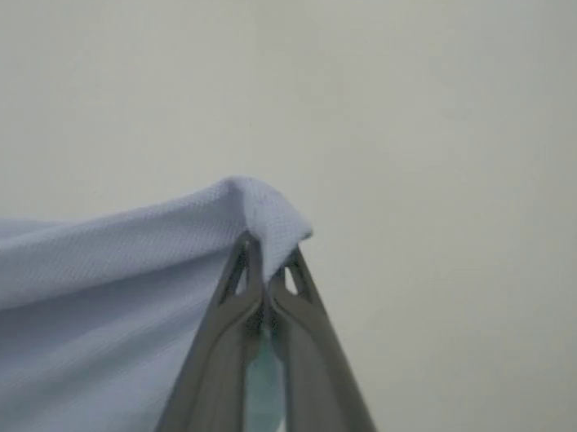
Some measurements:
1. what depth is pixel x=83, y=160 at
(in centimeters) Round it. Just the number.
42
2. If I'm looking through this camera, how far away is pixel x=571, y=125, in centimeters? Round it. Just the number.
42
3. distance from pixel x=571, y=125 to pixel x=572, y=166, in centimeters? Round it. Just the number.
4
